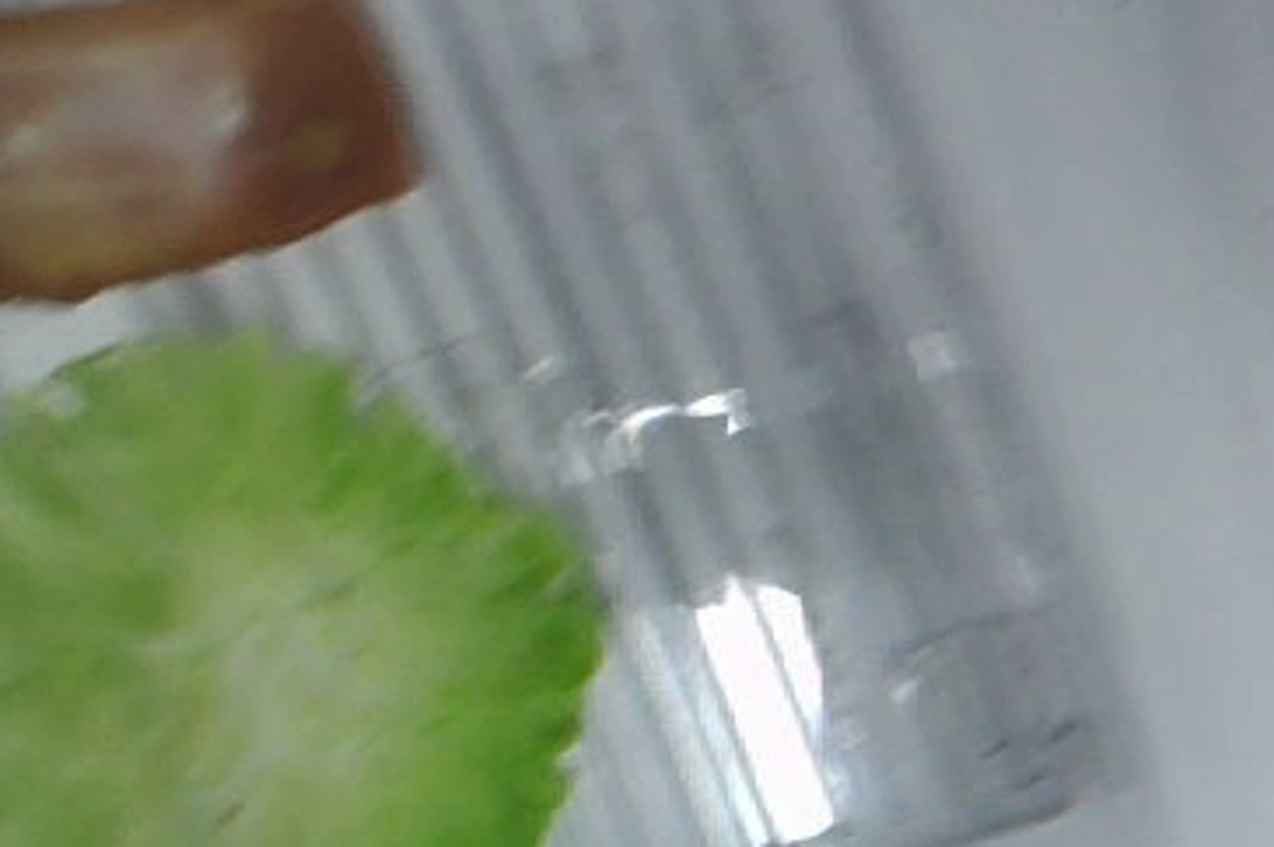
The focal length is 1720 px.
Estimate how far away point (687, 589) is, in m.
0.285
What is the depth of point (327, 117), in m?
0.267
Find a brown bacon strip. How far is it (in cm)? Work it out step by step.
Pixel: (78, 152)
Opposite edges: (52, 8), (85, 296)
Size in the image = √((85 − 52)² + (296 − 8)²) = 290 px
Actual size ≈ 4.5 cm
Distance from the camera = focal length × actual size ÷ size in the image = 1720 × 4.5 ÷ 290 = 26.7 cm
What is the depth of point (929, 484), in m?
0.280
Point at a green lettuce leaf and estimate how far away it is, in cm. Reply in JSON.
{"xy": [243, 670], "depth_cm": 25.5}
